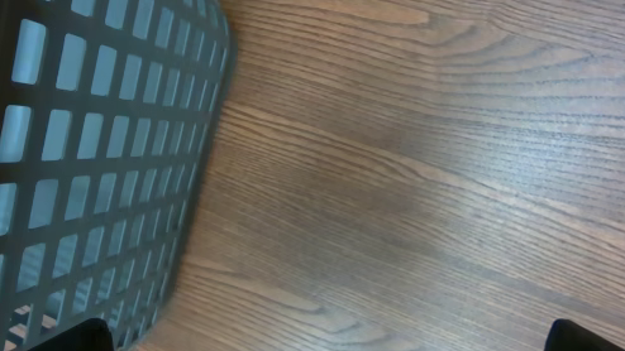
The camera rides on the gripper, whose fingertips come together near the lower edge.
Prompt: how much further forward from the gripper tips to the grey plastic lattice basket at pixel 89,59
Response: around 141 millimetres

